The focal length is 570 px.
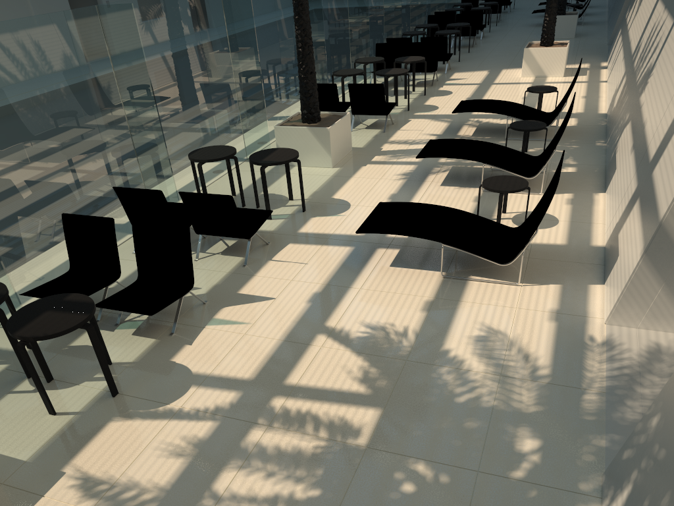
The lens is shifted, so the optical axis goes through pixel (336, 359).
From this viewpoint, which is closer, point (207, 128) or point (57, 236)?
point (57, 236)

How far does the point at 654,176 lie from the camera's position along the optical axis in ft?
17.8

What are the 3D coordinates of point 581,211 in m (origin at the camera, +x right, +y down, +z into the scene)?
(3.19, -1.93, 7.48)

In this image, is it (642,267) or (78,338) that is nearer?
(642,267)

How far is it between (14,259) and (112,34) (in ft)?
9.64

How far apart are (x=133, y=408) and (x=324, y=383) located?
162 centimetres

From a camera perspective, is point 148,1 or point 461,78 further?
point 461,78

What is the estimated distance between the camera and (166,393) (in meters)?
4.98

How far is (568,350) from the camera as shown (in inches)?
200

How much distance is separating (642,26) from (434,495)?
1060 centimetres

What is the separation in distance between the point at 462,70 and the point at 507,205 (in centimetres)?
970

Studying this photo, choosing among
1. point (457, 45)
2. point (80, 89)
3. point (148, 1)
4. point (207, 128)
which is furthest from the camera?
point (457, 45)

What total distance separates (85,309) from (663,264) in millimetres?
4855

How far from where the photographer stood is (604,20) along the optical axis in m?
21.2

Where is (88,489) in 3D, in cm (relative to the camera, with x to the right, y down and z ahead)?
(-179, 93, 414)

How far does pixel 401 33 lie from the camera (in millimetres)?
17636

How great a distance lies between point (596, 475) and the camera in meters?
3.92

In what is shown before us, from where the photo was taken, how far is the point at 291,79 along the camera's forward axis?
37.4ft

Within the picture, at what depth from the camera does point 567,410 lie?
14.6 ft

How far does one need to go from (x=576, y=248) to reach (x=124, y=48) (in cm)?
583

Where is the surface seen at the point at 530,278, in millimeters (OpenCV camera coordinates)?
(2083, -875, 6165)

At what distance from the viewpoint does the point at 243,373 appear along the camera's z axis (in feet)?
16.8

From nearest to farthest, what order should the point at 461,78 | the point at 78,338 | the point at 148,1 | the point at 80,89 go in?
the point at 78,338
the point at 80,89
the point at 148,1
the point at 461,78
